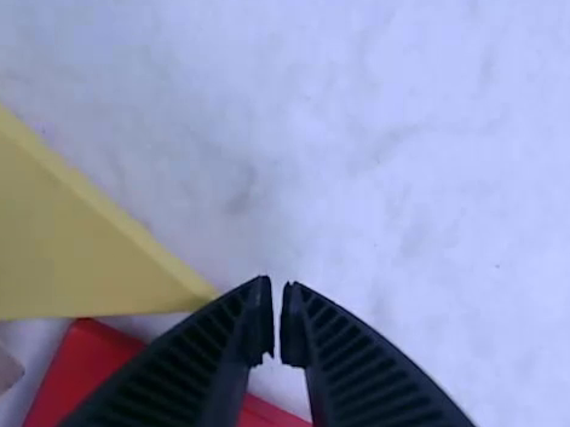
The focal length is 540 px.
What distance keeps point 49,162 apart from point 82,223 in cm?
1.6

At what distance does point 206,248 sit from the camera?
0.14 meters

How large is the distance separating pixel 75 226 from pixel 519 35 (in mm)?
113

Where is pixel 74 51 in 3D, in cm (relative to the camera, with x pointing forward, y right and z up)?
(12.9, -4.9, 3.8)

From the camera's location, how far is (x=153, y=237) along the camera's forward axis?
0.13 metres

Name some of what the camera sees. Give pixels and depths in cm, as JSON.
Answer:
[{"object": "yellow triangle", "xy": [10, 232], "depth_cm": 12.9}, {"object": "red triangle", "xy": [74, 376], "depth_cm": 13.5}]

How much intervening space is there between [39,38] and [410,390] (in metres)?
0.11

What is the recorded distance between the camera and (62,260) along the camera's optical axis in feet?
0.42

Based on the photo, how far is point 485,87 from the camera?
129 mm

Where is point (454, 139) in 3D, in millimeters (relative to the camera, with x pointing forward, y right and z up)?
(131, 41, 18)

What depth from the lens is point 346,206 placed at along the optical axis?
133mm

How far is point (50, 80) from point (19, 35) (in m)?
0.01

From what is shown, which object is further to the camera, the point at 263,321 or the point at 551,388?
the point at 551,388

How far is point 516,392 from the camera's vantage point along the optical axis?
138mm

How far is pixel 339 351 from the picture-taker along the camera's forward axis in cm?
10.1

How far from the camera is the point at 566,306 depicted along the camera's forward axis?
135mm

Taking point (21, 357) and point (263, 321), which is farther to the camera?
point (21, 357)
